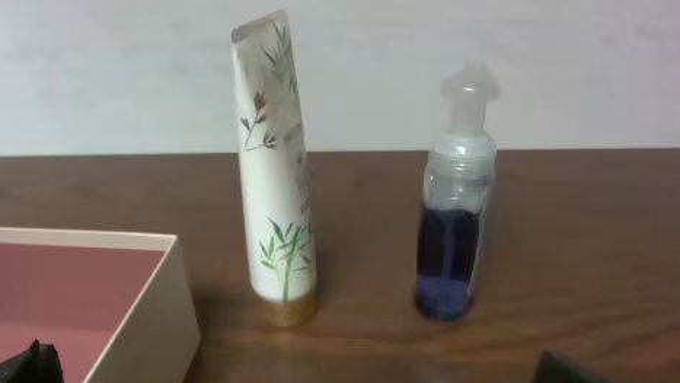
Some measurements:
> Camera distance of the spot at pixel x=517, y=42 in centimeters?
around 55.0 cm
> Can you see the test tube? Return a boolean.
false
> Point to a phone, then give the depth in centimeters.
I'd need a view that shows the phone, and this one doesn't.
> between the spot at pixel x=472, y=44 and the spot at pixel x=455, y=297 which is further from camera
the spot at pixel x=472, y=44
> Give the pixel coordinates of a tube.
x=277, y=172
